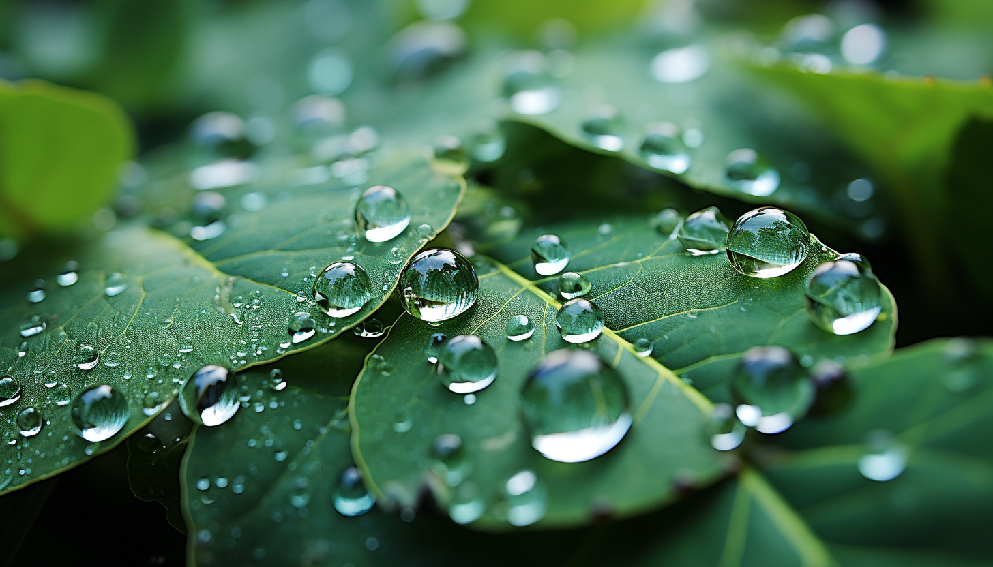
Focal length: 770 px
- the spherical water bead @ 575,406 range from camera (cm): 3
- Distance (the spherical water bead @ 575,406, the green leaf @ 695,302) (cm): 1
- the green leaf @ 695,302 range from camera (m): 0.04
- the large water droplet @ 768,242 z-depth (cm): 4
